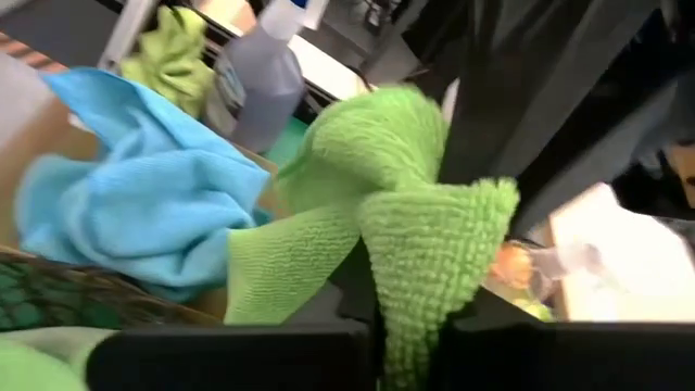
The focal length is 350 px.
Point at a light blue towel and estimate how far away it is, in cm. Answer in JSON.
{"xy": [134, 212], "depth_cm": 28.7}
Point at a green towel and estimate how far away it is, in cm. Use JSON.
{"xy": [165, 66], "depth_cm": 40.6}
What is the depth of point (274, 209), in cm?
42.7
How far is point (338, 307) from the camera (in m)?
0.063
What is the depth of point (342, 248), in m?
0.095
